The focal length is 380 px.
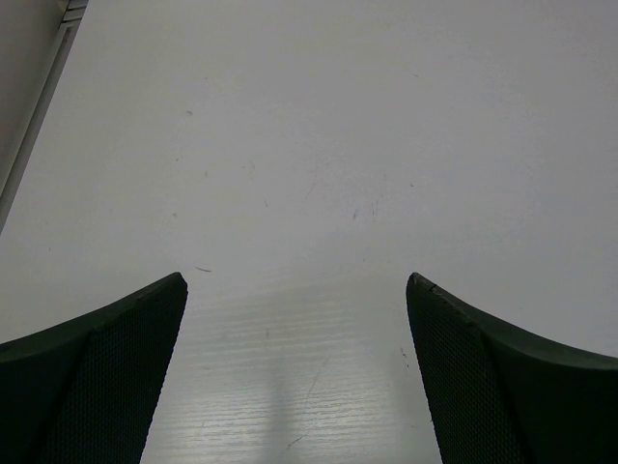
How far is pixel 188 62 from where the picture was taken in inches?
15.30

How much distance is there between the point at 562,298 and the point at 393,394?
0.117 meters

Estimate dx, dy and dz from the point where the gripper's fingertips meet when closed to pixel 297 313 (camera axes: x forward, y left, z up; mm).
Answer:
(91, 1, -33)

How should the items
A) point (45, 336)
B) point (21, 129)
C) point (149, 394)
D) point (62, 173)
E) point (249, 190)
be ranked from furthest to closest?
1. point (21, 129)
2. point (62, 173)
3. point (249, 190)
4. point (149, 394)
5. point (45, 336)

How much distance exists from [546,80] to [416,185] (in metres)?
0.156

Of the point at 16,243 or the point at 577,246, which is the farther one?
the point at 16,243

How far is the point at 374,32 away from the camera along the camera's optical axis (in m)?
0.376

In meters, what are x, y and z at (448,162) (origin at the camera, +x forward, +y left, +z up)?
(0.285, -0.105, 0.055)

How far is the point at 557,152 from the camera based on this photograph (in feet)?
0.910

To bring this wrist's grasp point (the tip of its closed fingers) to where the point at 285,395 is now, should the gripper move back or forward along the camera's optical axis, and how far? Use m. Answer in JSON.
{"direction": "forward", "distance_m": 0.068}

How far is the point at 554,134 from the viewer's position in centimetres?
28.6

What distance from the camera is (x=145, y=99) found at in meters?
0.368

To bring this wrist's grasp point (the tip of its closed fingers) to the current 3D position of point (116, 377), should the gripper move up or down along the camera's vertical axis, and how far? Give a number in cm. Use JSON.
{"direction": "down", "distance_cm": 1.9}

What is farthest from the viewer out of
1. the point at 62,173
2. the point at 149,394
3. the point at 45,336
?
the point at 62,173

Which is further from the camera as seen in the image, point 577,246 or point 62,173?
point 62,173

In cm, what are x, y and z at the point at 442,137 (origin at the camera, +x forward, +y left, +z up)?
(29.8, -10.5, 7.7)

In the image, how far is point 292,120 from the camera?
0.328 m

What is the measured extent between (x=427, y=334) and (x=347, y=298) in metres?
0.123

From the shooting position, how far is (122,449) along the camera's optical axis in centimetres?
9.8

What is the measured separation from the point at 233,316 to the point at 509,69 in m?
0.309

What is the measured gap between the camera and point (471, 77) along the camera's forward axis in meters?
0.327

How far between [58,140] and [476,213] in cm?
37.1

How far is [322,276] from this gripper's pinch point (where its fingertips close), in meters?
0.104

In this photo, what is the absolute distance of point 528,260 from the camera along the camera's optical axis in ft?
0.784

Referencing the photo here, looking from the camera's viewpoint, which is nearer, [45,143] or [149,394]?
[149,394]

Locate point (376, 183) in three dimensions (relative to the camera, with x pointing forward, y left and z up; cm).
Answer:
(28.4, -5.0, 3.9)
